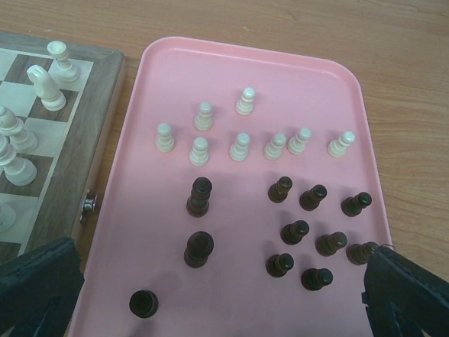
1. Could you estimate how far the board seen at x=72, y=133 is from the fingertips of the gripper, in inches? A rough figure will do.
Around 7in to the board seen at x=72, y=133.
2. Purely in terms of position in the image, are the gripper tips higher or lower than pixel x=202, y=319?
In the image, the gripper tips appear higher than pixel x=202, y=319.
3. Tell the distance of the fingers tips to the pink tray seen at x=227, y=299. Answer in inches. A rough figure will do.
Roughly 5in.
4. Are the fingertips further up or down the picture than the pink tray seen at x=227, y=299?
The fingertips are further up in the picture.
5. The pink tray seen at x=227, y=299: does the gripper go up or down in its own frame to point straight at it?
The gripper should go down.
